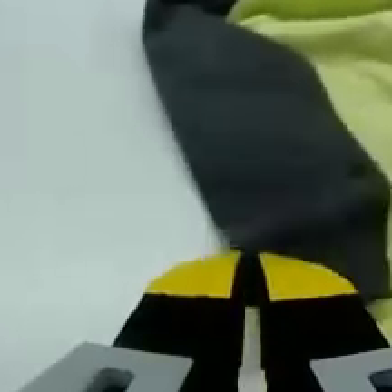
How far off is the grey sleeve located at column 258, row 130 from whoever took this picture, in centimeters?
approx. 23 centimeters
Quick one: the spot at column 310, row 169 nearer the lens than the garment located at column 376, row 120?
yes
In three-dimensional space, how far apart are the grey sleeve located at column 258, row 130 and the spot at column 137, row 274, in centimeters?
approx. 11 centimeters
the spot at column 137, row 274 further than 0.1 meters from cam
yes
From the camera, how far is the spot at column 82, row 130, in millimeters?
approx. 251 millimeters
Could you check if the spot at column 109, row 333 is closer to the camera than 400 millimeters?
yes
